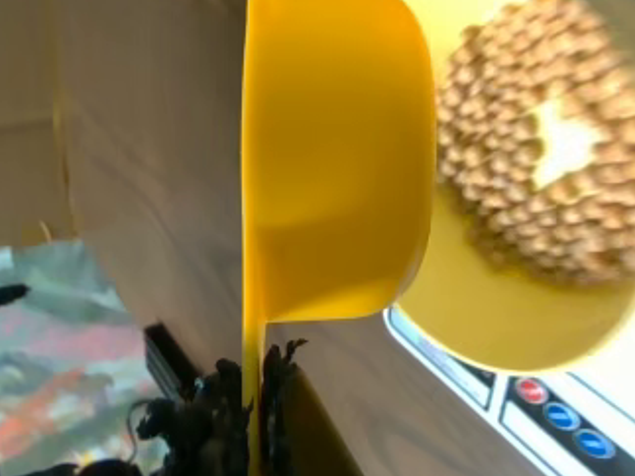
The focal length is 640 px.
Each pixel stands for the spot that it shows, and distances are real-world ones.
est. distance the point at x=69, y=197 to the point at x=358, y=256 ... 37.7 in
farther object (the point at x=69, y=197 | the point at x=384, y=223) ... the point at x=69, y=197
the point at x=358, y=256 camera distance ... 4.1 in
the point at x=545, y=398 camera depth ... 10.7 in
the point at x=588, y=384 camera range ... 9.9 in
farther from camera (the point at x=268, y=246 vs the point at x=223, y=299) ... the point at x=223, y=299
